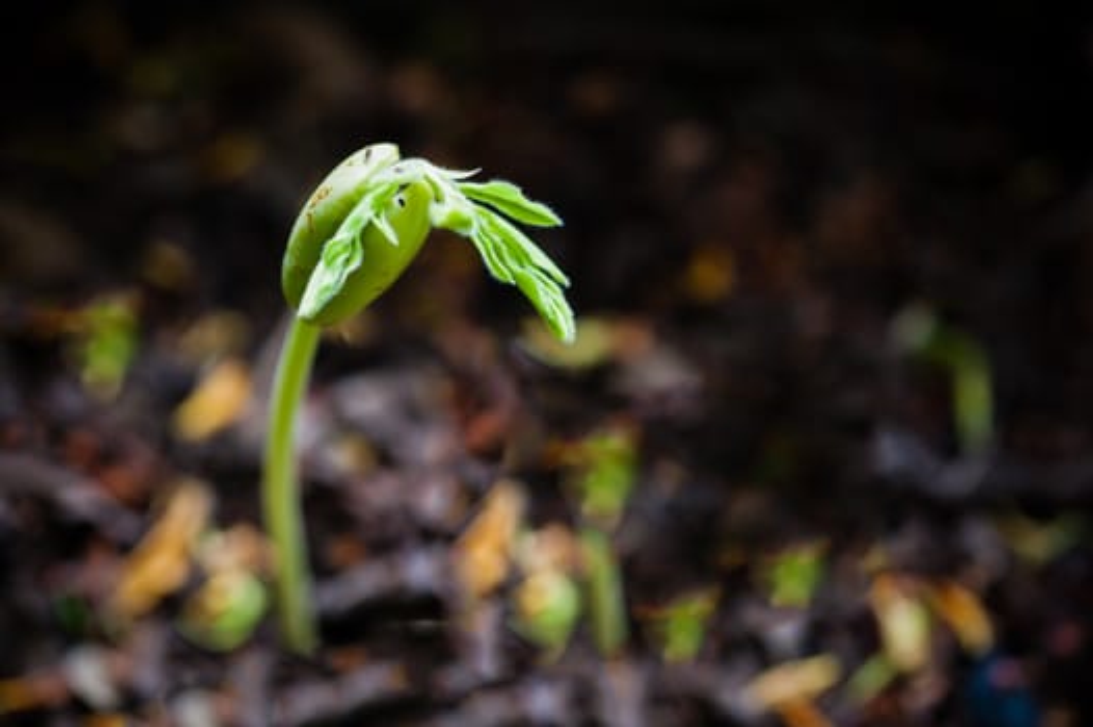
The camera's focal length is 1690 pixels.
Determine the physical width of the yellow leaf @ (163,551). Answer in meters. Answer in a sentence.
The true width of the yellow leaf @ (163,551) is 0.008 metres.

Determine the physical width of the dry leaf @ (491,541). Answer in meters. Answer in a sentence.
The true width of the dry leaf @ (491,541) is 0.008 metres.

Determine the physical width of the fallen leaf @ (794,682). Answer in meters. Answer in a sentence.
The true width of the fallen leaf @ (794,682) is 0.006 metres.

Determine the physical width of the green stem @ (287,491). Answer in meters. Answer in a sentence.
The true width of the green stem @ (287,491) is 0.005 metres.

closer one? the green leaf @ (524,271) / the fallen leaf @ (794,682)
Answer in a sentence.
In the comparison between the green leaf @ (524,271) and the fallen leaf @ (794,682), the closer to the camera is the green leaf.

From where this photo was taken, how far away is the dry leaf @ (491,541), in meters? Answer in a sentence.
The camera sees the dry leaf @ (491,541) at a depth of 0.270 metres.

